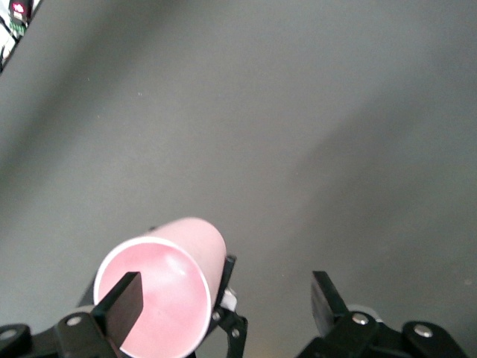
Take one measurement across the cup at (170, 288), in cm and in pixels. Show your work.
Actual size: about 8.4 cm
Edges: (97, 272), (216, 299)
Apparent size = sqrt((216 - 97)^2 + (299 - 272)^2) = 122 px
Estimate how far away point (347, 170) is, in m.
0.57
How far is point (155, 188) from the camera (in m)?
0.62
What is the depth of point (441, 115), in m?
0.53
